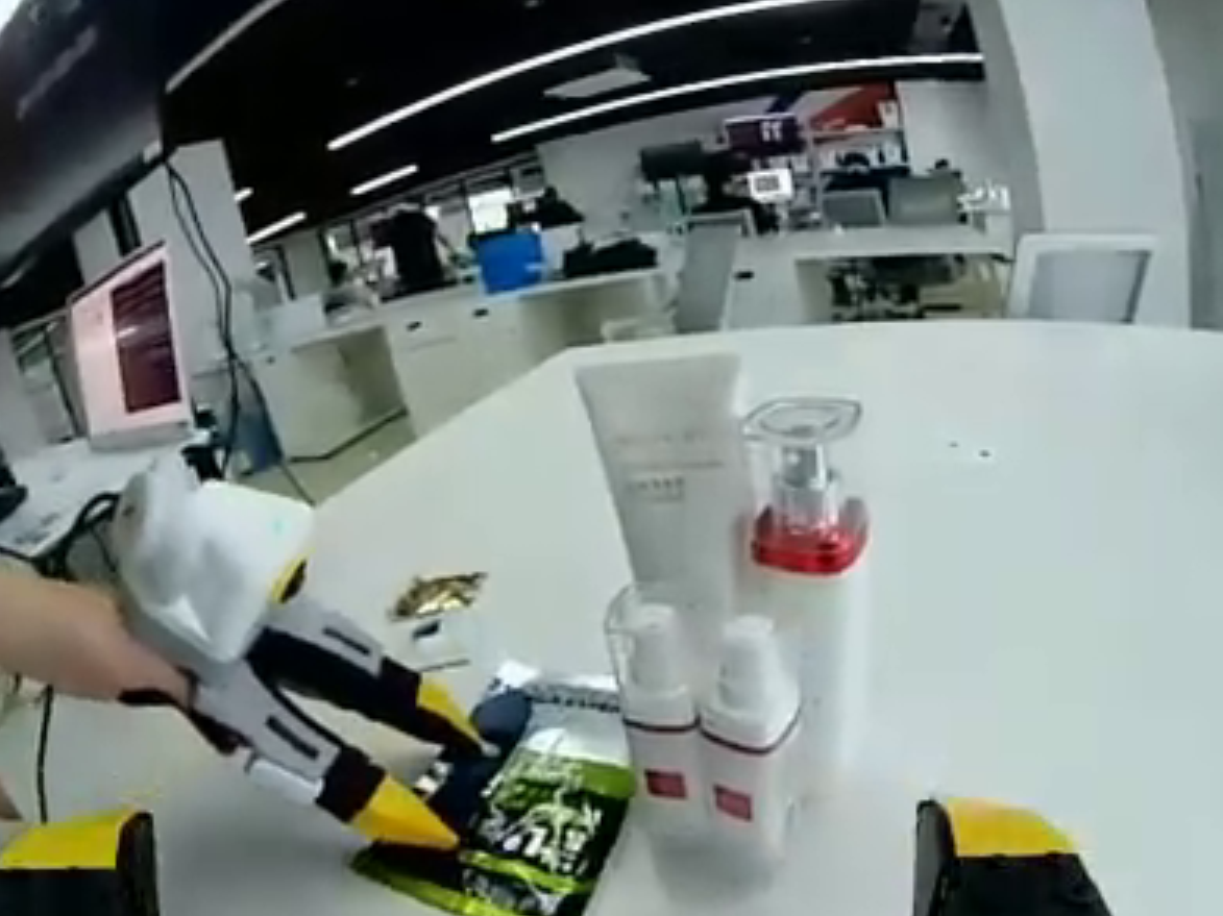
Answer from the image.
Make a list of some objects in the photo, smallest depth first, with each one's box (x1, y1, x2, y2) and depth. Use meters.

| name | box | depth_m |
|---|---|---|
| small white bottle | [698, 616, 801, 872] | 0.190 |
| small white bottle | [619, 600, 704, 847] | 0.210 |
| white squeeze tube | [576, 353, 751, 660] | 0.228 |
| computer monitor | [69, 244, 194, 447] | 0.725 |
| office chair | [601, 213, 748, 344] | 2.075 |
| blue box | [475, 231, 544, 291] | 2.833 |
| office chair | [888, 172, 963, 225] | 3.039 |
| office chair | [820, 188, 888, 228] | 3.326 |
| computer monitor | [723, 113, 807, 159] | 4.208 |
| computer monitor | [641, 141, 713, 184] | 4.785 |

